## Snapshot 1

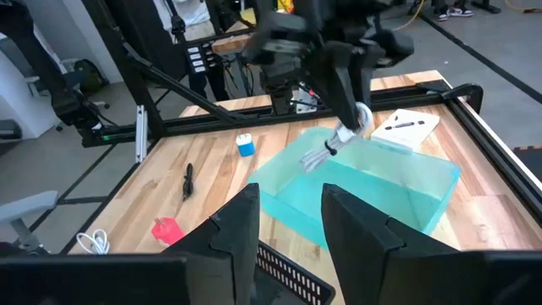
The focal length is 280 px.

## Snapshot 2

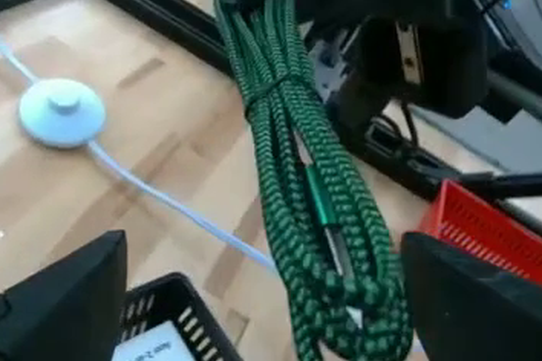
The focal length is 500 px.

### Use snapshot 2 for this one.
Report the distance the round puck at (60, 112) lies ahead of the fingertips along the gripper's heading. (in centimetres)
About 29.5 centimeters.

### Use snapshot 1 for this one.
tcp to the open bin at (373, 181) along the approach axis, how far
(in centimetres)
It's 32.5 centimeters.

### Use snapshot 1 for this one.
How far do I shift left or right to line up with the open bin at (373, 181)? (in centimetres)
Roughly 16.7 centimeters right.

